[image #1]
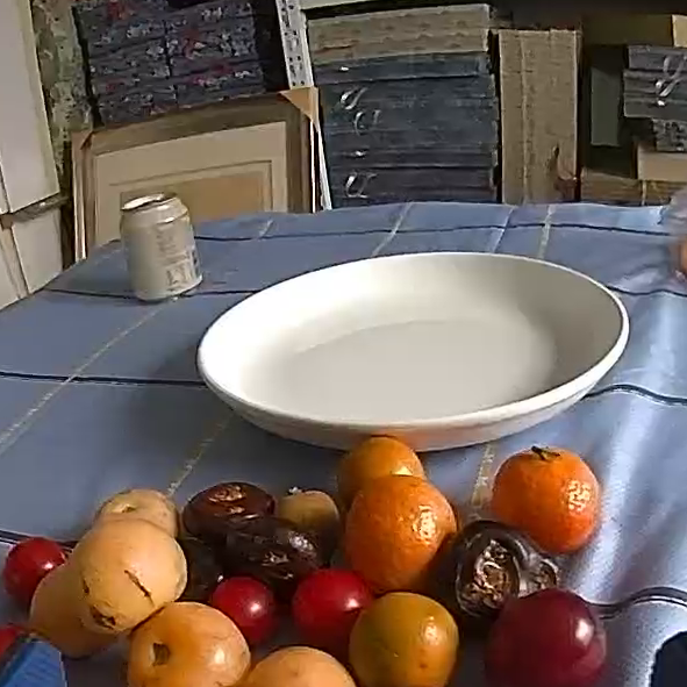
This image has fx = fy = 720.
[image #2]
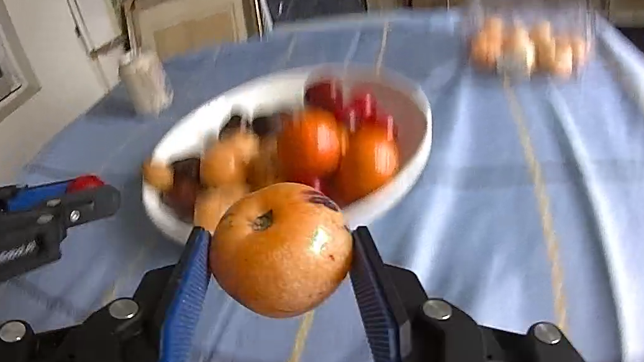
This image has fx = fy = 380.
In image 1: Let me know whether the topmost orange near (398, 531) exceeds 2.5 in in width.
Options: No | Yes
No
